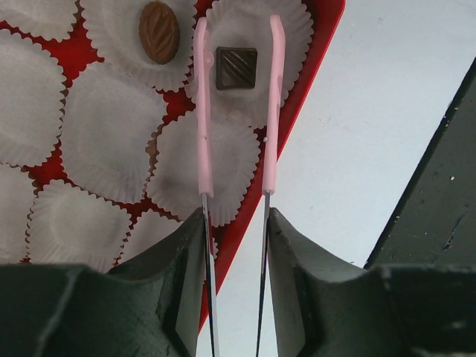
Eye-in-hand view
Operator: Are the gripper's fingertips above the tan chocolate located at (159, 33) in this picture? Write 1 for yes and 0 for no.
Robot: 0
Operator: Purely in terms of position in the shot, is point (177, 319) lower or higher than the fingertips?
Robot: lower
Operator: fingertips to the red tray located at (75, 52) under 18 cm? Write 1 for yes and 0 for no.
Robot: 1
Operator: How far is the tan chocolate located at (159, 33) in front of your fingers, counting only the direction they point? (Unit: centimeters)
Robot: 9.9 cm
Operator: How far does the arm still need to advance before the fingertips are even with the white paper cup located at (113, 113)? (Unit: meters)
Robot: 0.075 m
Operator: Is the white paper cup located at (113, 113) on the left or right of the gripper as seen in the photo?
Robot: left
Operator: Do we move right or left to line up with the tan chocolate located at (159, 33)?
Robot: left
